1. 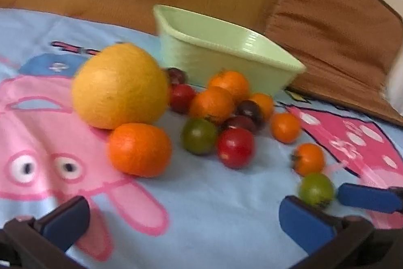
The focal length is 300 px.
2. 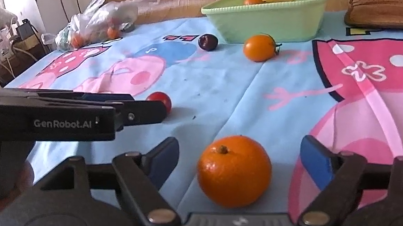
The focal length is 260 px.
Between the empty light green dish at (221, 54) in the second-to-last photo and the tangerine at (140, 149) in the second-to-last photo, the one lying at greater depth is the empty light green dish.
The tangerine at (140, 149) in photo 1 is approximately four centimetres in width.
